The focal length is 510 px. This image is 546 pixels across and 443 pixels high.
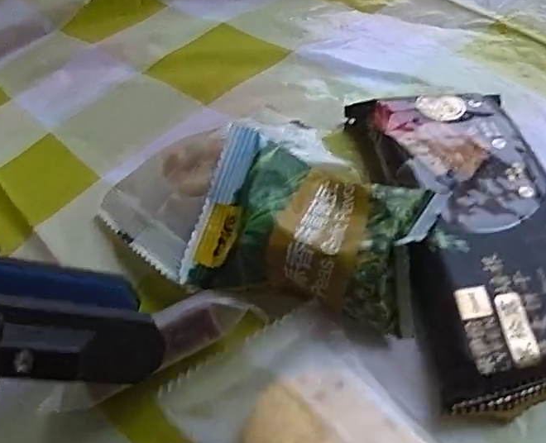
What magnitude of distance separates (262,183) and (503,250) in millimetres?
73

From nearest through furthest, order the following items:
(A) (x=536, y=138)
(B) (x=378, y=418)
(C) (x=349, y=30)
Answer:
(B) (x=378, y=418) < (A) (x=536, y=138) < (C) (x=349, y=30)

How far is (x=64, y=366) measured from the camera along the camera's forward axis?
0.102 meters

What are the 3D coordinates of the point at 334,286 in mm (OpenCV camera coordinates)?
(17, 18, 138)

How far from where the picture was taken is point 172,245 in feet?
0.519

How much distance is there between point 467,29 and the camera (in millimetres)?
249

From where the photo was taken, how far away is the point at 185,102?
0.229m

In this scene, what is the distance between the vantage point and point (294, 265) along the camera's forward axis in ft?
0.457

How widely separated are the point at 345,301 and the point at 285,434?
0.042m

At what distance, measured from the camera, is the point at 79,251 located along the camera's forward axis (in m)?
0.178

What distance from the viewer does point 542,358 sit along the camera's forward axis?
0.117m

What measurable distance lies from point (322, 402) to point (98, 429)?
69 millimetres

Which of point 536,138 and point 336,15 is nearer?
point 536,138

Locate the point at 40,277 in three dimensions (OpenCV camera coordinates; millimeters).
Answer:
(-63, 12, 128)

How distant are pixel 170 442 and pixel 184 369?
2.2 centimetres

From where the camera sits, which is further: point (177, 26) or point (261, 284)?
point (177, 26)

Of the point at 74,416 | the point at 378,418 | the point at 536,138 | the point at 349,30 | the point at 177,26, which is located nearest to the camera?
the point at 378,418

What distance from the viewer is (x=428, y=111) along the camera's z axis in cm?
18.3

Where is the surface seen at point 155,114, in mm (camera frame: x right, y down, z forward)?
(-54, -50, 226)

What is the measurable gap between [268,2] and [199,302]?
0.701 feet

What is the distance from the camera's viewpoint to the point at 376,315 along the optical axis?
136 millimetres

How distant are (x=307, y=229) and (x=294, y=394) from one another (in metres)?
0.046

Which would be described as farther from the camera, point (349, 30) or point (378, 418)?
point (349, 30)
